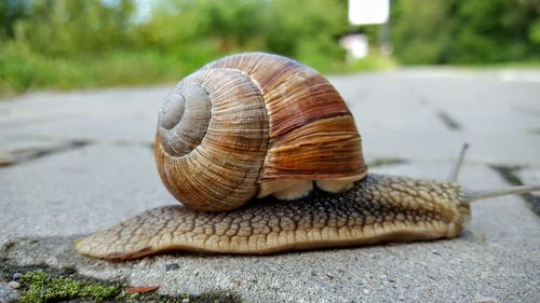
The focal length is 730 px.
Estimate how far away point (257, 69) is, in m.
0.15
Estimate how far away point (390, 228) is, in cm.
14.3
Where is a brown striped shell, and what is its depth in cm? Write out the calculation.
Location: (254, 133)
Edge pixels: (157, 143), (353, 122)
Size in the image = √((353 − 157)² + (143 − 122)²) = 197 px
Actual size ≈ 3.9 cm
Distance from the camera = focal length × actual size / size in the image = 730 × 3.9 / 197 = 14.5 cm
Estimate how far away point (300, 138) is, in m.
0.14
